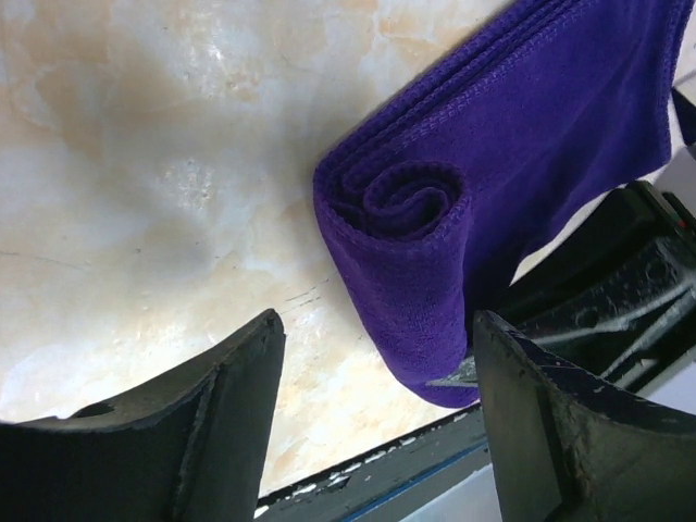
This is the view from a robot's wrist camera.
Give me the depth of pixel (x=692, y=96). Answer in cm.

15.4

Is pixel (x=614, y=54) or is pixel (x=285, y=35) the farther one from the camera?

pixel (x=614, y=54)

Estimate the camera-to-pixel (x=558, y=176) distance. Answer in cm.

24.2

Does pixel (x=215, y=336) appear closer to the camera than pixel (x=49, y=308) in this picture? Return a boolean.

False

